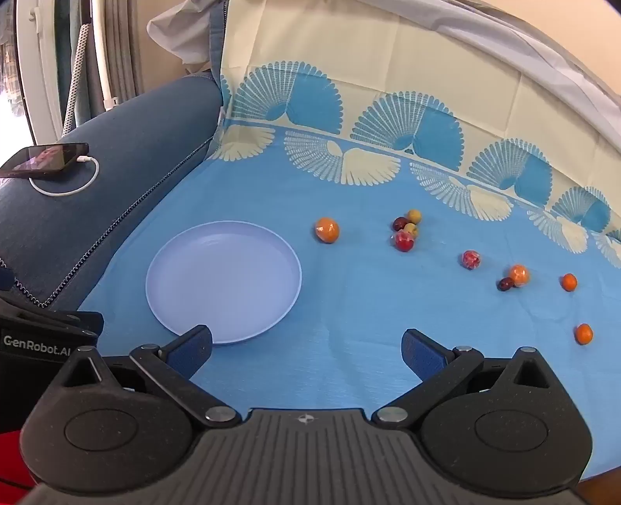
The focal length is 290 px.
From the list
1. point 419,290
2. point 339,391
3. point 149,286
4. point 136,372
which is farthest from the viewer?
point 419,290

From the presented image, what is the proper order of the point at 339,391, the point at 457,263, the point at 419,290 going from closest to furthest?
the point at 339,391, the point at 419,290, the point at 457,263

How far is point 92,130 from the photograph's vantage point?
34.7cm

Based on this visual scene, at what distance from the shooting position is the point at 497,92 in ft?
1.684

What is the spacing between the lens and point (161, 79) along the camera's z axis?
840mm

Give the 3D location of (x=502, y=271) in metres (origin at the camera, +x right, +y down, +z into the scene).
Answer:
(0.346, 0.032, 0.442)

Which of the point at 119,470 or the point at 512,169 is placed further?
the point at 512,169

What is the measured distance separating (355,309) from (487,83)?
614 millimetres

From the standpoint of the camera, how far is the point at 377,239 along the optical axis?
46.9 cm

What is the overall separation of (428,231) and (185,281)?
16.07 inches

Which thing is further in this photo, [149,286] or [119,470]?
[149,286]

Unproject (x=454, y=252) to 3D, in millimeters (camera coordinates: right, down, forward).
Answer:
(250, -1, 462)

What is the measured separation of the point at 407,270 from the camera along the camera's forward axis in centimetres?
42.4

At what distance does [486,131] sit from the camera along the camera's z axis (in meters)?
0.574

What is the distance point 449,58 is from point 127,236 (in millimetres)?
745

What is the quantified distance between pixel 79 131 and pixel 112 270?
0.258 m

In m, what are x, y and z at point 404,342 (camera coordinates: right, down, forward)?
(0.045, 0.042, 0.129)

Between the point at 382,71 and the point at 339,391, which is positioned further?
the point at 382,71

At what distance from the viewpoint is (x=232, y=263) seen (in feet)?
1.283

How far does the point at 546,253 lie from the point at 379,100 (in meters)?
0.515

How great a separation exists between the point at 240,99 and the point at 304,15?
0.854 ft

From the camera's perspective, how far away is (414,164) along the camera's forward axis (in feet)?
2.133

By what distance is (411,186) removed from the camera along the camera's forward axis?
597 mm
